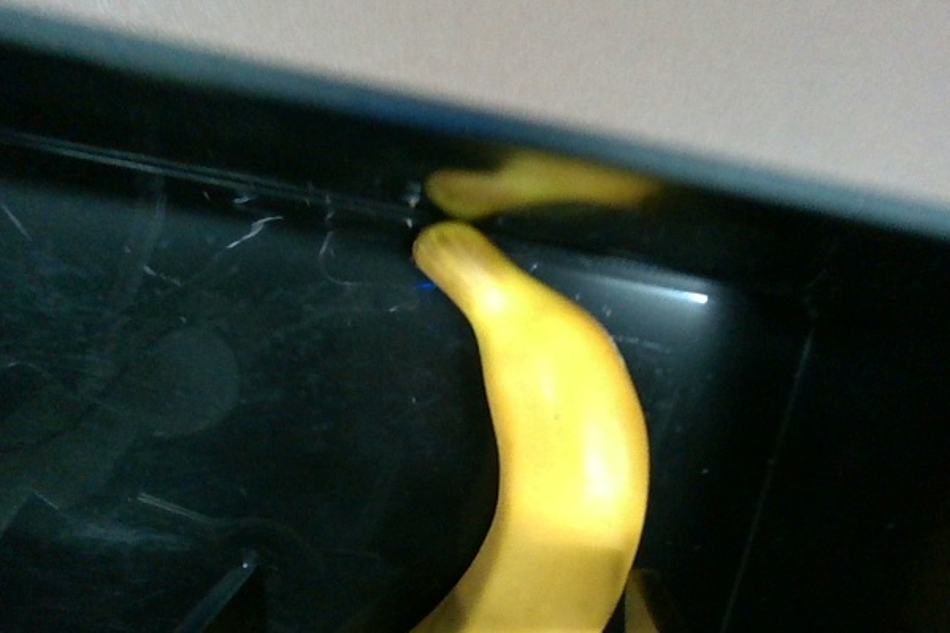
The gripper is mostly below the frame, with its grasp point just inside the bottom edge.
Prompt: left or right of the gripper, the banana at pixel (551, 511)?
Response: Right

